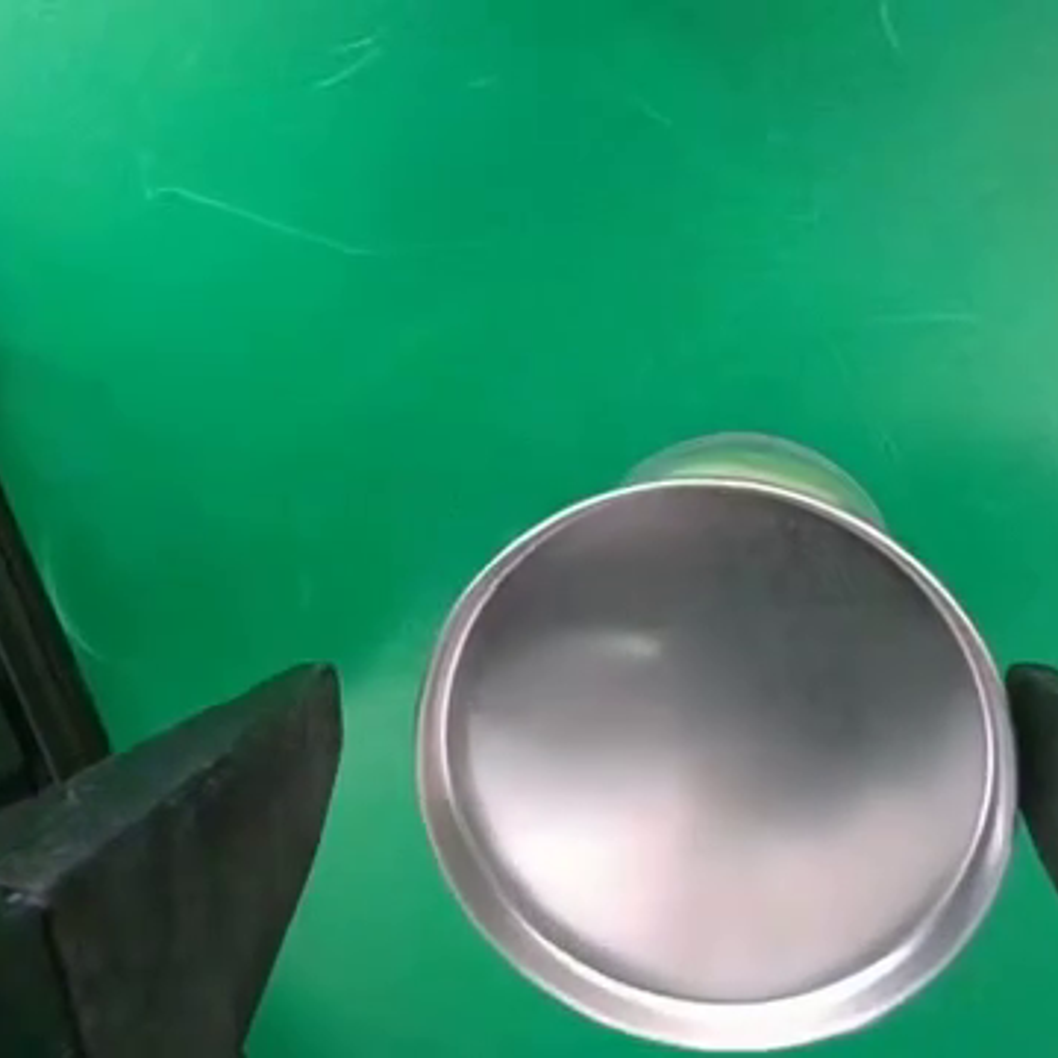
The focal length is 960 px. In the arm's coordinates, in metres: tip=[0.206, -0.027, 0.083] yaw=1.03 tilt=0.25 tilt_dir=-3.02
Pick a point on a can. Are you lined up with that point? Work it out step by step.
Can: at (712, 756)
Going straight down, the gripper lands at: (683, 668)
Gap right in the image ≈ 0.004 m
Gap up in the image ≈ -0.011 m
Image right, in the arm's axes = (cos(yaw), sin(yaw)) = (cos(1.03), sin(1.03)) = (0.515, 0.857)
Image up, in the arm's axes = (-sin(yaw), cos(yaw)) = (-0.857, 0.515)
Move = gap right × image right + gap up × image up = 0.004 × (0.515, 0.857) + (-0.011) × (-0.857, 0.515) = (0.011, -0.002) m
Target = tip + move = (0.206, -0.027) + (0.011, -0.002) = (0.217, -0.029) m
Length of the move = √(0.011² + (-0.002)²) = 0.011 m
Lined up (within 0.02 m)? 0.011 < 0.02, so yes
